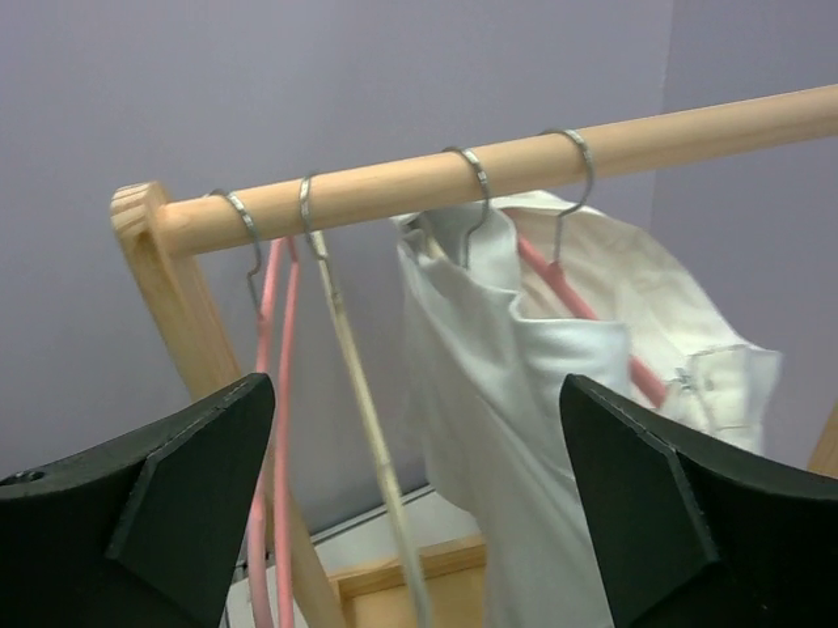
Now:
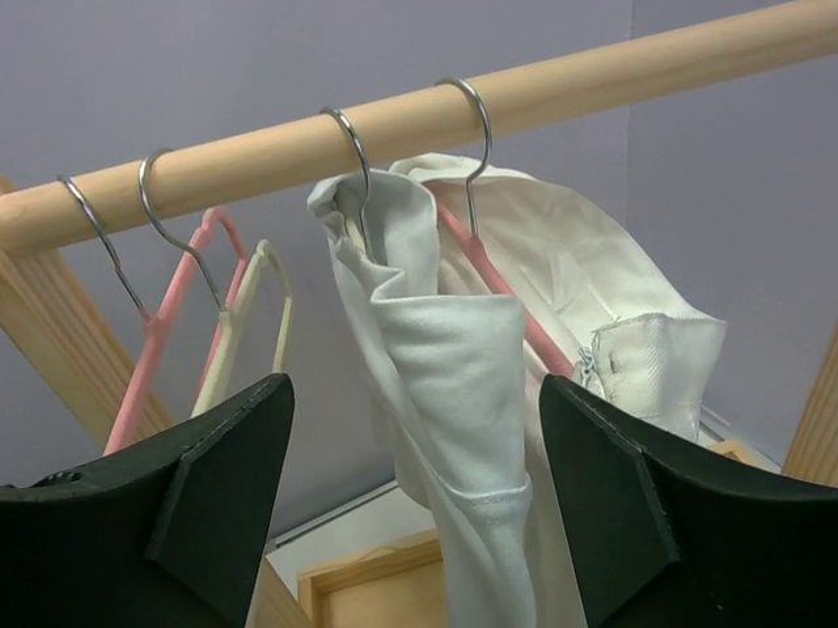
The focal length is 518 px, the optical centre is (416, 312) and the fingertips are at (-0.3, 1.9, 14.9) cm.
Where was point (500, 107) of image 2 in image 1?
[601, 156]
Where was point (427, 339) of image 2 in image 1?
[566, 354]
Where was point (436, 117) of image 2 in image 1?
[547, 160]
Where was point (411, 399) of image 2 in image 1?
[538, 402]
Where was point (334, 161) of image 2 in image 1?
[461, 192]
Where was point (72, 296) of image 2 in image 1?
[203, 297]
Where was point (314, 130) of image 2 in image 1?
[448, 164]
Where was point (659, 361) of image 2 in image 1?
[746, 383]
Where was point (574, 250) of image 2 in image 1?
[634, 280]
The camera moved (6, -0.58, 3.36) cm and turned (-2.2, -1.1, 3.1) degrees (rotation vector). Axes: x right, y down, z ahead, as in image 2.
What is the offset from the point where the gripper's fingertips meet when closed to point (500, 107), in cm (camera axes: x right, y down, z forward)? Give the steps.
In image 1: (601, 156)
Lens distortion: small
Corrected for the turn = (601, 156) rotated by (2.2, 1.1, -3.1) degrees = (605, 123)
Shift in x = 605 − 500 = 105 px
Pixels from centre = 605 − 416 = 189 px
Depth = (focal length × move right − pixels from centre × move ahead) ÷ shift = (518 × 6 − 189 × 3.36) ÷ 105 = (3108 − 635.04) ÷ 105 = 2472.96 ÷ 105 = 23.6 cm
Right of the camera = (x − centre x) × depth ÷ focal length = (500 − 416) × 23.6 ÷ 518 = 3.8 cm
Down from the camera = (y − centre y) × depth ÷ focal length = (107 − 312) × 23.6 ÷ 518 = -9.3 cm
Offset = (right, down, depth) − fingertips = (3.8, -9.3, 23.6) − (-0.3, 1.9, 14.9) = (4.1, -11.2, 8.7) cm
Would closing now pinch that exact spot? no
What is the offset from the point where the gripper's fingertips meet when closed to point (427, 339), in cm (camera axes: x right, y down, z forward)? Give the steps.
In image 1: (566, 354)
Lens distortion: small
Corrected for the turn = (566, 354) rotated by (2.2, 1.1, -3.1) degrees = (578, 326)
Shift in x = 578 − 427 = 151 px
Pixels from centre = 578 − 416 = 162 px
Depth = (focal length × move right − pixels from centre × move ahead) ÷ shift = (518 × 6 − 162 × 3.36) ÷ 151 = (3108 − 544.32) ÷ 151 = 2563.68 ÷ 151 = 17.0 cm
Right of the camera = (x − centre x) × depth ÷ focal length = (427 − 416) × 17.0 ÷ 518 = 0.4 cm
Down from the camera = (y − centre y) × depth ÷ focal length = (339 − 312) × 17.0 ÷ 518 = 0.9 cm
Offset = (right, down, depth) − fingertips = (0.4, 0.9, 17.0) − (-0.3, 1.9, 14.9) = (0.7, -1.0, 2.1) cm
Would closing now pinch that exact spot? no
